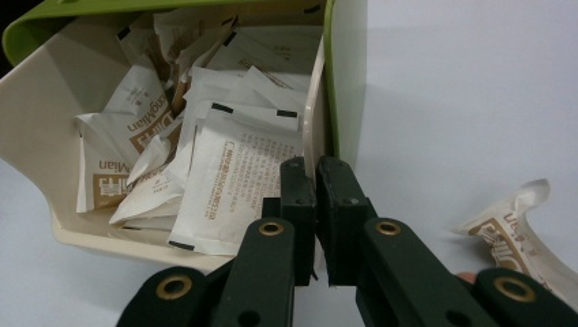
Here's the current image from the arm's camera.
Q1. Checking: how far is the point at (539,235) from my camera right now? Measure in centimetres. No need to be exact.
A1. 16

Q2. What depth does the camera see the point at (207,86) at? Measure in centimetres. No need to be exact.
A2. 16

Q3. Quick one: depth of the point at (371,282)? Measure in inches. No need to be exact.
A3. 3

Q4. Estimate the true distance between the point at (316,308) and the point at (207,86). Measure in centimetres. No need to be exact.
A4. 13

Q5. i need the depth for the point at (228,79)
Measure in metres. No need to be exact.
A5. 0.16

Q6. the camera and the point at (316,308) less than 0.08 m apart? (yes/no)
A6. no

